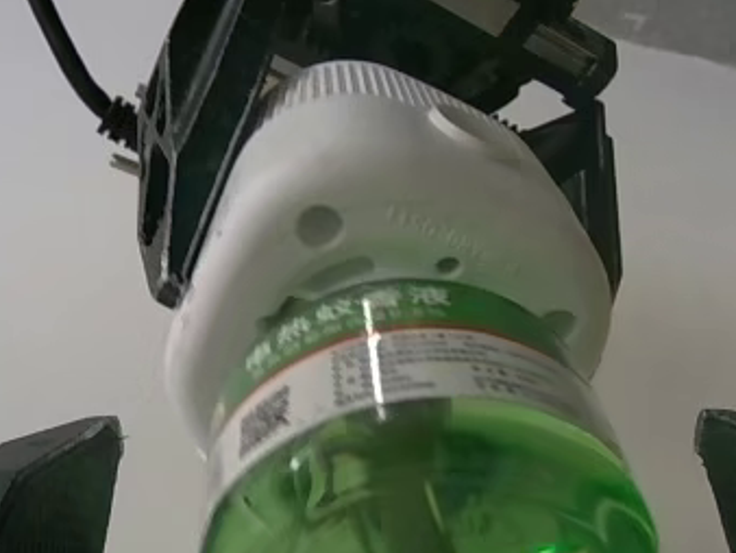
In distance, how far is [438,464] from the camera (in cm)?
8.1

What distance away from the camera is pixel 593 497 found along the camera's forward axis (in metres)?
0.09

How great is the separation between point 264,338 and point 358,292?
1.3 centimetres

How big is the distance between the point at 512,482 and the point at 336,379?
0.066ft

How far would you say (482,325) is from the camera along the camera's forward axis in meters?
0.09

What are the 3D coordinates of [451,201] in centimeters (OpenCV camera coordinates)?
(1.0, -0.9, 10.3)

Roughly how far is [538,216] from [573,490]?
3.6 centimetres

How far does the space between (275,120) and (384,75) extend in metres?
0.02

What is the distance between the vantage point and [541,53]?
157 millimetres

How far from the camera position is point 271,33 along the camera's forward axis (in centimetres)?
13.8

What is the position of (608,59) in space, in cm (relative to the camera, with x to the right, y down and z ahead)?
(4.3, -3.9, 16.1)

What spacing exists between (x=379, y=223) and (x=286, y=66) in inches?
1.94

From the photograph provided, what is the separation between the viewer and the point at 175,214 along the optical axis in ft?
0.41

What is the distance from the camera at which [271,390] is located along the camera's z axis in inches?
3.45

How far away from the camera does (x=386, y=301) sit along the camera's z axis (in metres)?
0.10

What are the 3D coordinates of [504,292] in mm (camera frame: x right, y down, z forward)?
(17, 2, 109)

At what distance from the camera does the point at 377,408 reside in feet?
0.26

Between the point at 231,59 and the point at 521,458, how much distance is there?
0.08 meters
